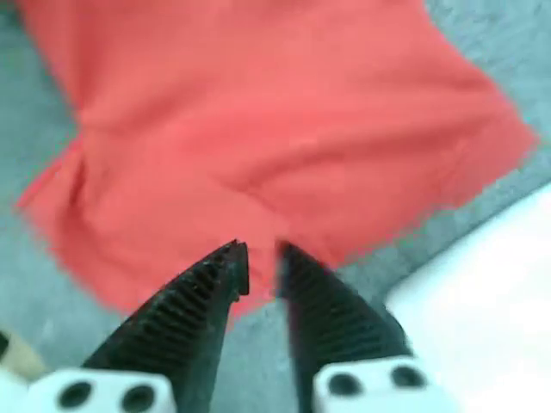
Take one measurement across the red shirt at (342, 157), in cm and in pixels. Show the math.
Actual size ≈ 24.5 cm
Endpoints: (59, 157), (523, 157)
Size in the image = 523 - 59 = 464 px
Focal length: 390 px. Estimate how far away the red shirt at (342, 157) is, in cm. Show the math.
Depth = focal length * actual size / size in the image = 390 * 24.5 / 464 = 20.6 cm
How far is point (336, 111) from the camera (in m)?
0.196
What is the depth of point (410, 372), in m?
0.079
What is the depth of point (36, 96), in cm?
16.9
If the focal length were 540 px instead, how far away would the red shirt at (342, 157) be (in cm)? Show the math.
Depth = focal length * actual size / size in the image = 540 * 24.5 / 464 = 28.5 cm
